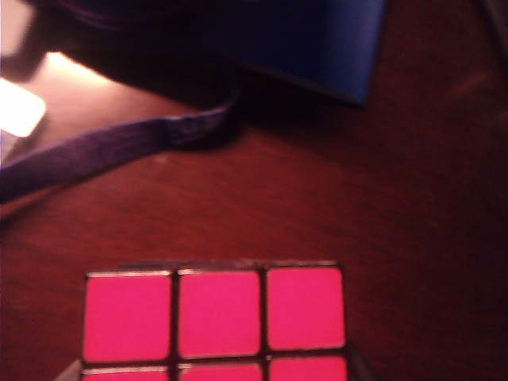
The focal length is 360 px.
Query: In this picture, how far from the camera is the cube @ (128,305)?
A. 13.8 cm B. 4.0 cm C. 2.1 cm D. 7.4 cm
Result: D.
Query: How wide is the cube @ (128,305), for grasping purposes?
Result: 1.7 cm
